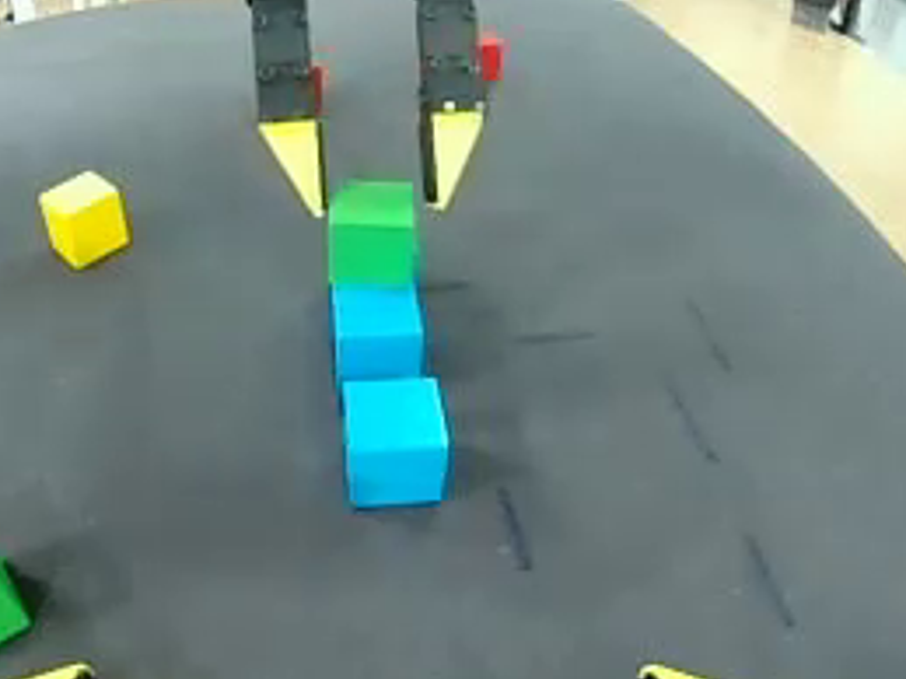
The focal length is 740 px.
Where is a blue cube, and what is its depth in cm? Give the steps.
Location: (397, 425)
Opposite edges: (397, 379), (397, 505)
Size in pixels = 505 − 379 = 126 px
Actual size ≈ 4.0 cm
Depth = focal length × actual size / size in pixels = 740 × 4.0 / 126 = 23.5 cm
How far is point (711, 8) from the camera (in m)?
3.281
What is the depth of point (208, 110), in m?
0.436
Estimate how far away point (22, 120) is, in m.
0.436
